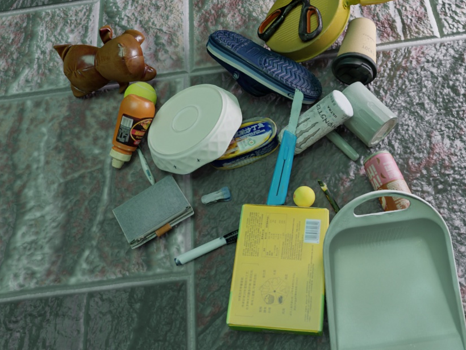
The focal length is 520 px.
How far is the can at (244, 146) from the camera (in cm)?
102.3
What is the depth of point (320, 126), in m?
0.953
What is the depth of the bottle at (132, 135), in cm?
103.0
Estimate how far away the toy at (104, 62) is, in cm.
110.4
